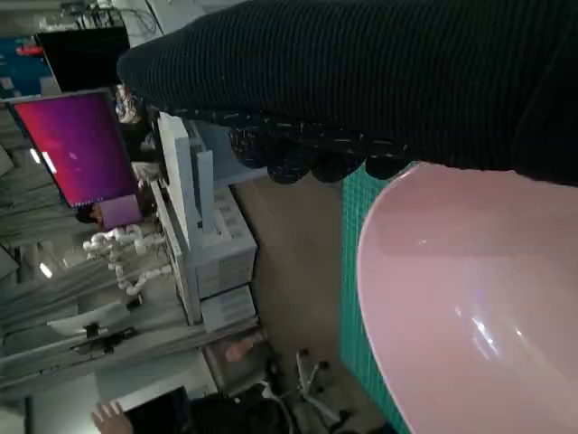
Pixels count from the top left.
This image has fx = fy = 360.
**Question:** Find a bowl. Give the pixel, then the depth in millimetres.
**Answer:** (470, 308), 225 mm

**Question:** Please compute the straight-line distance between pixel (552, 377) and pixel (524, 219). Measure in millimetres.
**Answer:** 93 mm

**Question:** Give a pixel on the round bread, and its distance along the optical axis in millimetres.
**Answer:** No round bread in view, so I can't say.

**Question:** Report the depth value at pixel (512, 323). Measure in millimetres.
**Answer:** 216 mm

